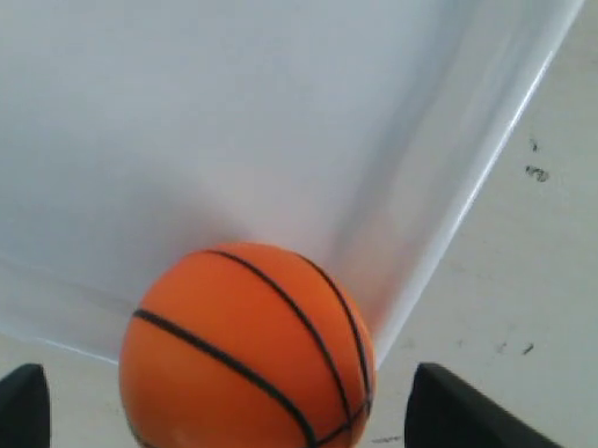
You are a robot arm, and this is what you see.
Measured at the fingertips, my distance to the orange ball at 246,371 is 0.014 m.
